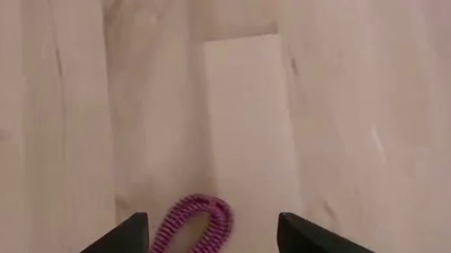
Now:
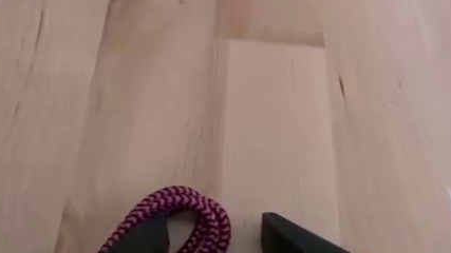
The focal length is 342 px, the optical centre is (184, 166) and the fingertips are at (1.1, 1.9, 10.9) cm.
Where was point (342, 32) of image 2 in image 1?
[292, 16]
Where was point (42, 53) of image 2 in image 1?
[67, 86]
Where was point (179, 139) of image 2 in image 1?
[179, 136]
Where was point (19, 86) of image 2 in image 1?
[59, 117]
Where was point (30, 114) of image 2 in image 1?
[75, 138]
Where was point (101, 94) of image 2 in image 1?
[117, 109]
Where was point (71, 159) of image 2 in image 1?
[111, 165]
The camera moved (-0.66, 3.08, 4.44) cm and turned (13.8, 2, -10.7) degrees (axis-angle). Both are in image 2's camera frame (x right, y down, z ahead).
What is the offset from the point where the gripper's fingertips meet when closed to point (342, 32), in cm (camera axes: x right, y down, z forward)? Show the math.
Same point in image 1: (292, 16)
Lens distortion: small
Without the rotation = (292, 16) rotated by (-13.8, -2, 10.7) degrees = (289, 126)
Parallax in y = 126 - 32 = 94 px
Pixels from centre = 126 - 166 = -40 px
Depth = (focal length · move down - pixels from centre · move ahead) / parallax = (342 · 3.08 - (-40) · 4.44) / 94 = (1053.36 - (-177.6)) / 94 = 1230.96 / 94 = 13.1 cm
Right of the camera = (x - centre x) · depth / focal length = (342 - 184) · 13.1 / 342 = 6.1 cm
Down from the camera = (y - centre y) · depth / focal length = (32 - 166) · 13.1 / 342 = -5.1 cm
Offset = (right, down, depth) - fingertips = (6.1, -5.1, 13.1) - (1.1, 1.9, 10.9) = (5.0, -7.0, 2.2) cm
Is that point where the fingertips would close? no
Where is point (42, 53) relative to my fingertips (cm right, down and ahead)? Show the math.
Same point in image 1: (67, 86)
Lens distortion: small
Without the rotation = (67, 86) rotated by (-13.8, -2, 10.7) degrees = (67, 148)
Parallax in y = 148 - 53 = 95 px
Pixels from centre = 148 - 166 = -18 px
Depth = (focal length · move down - pixels from centre · move ahead) / parallax = (342 · 3.08 - (-18) · 4.44) / 95 = (1053.36 - (-79.92)) / 95 = 1133.28 / 95 = 11.9 cm
Right of the camera = (x - centre x) · depth / focal length = (42 - 184) · 11.9 / 342 = -4.9 cm
Down from the camera = (y - centre y) · depth / focal length = (53 - 166) · 11.9 / 342 = -3.9 cm
Offset = (right, down, depth) - fingertips = (-4.9, -3.9, 11.9) - (1.1, 1.9, 10.9) = (-6.0, -5.8, 1.0) cm
Is that point where the fingertips would close? no
